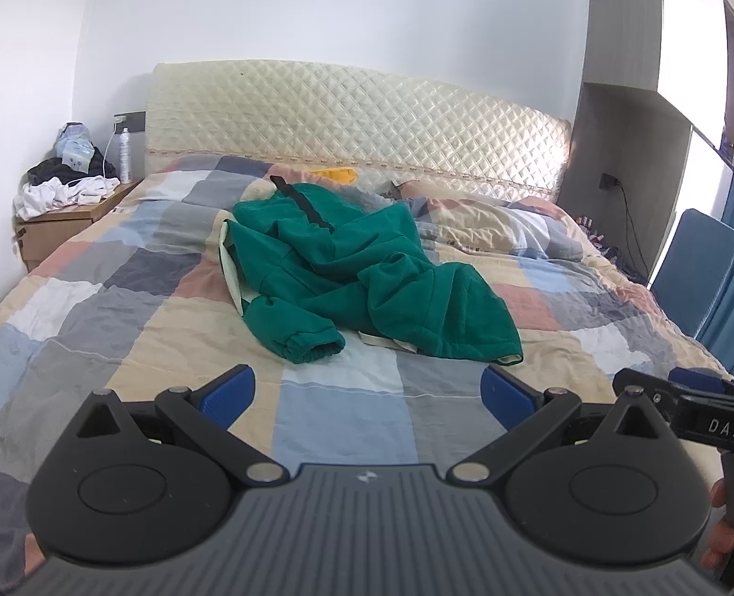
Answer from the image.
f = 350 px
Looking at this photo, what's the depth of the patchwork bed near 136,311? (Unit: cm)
51.9
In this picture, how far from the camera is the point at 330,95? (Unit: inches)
43.9
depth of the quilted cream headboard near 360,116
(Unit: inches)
46.0
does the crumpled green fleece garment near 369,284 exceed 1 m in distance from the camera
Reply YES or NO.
NO
